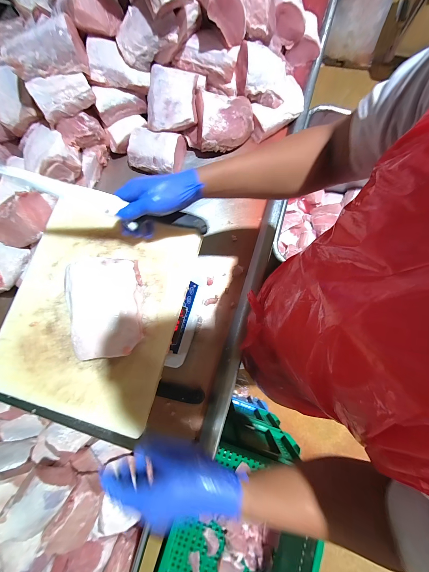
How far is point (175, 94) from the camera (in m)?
0.60
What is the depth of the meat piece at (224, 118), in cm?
64.3
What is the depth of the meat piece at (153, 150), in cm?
66.5
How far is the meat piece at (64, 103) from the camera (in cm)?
56.5
